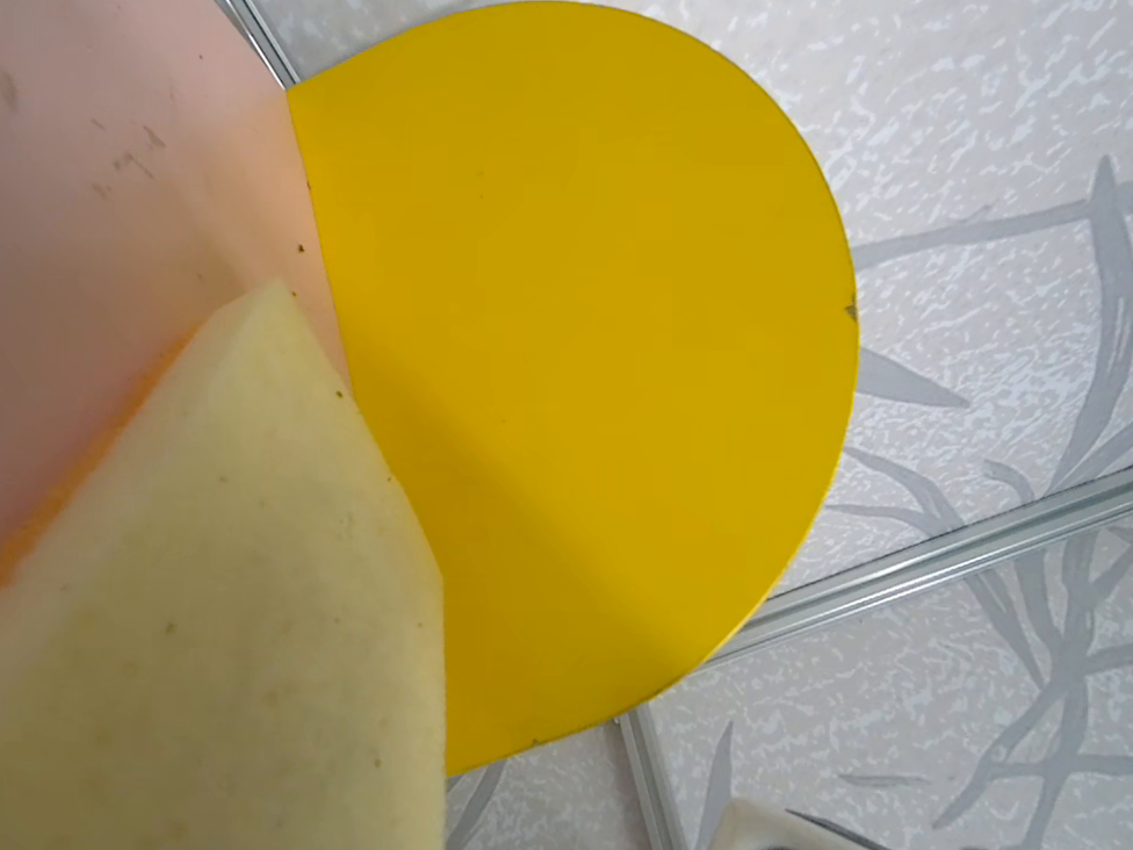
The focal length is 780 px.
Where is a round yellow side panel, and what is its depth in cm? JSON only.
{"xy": [579, 361], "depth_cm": 20.4}
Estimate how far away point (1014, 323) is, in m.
0.548
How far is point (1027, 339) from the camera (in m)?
0.563
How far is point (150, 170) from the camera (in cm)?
15.2
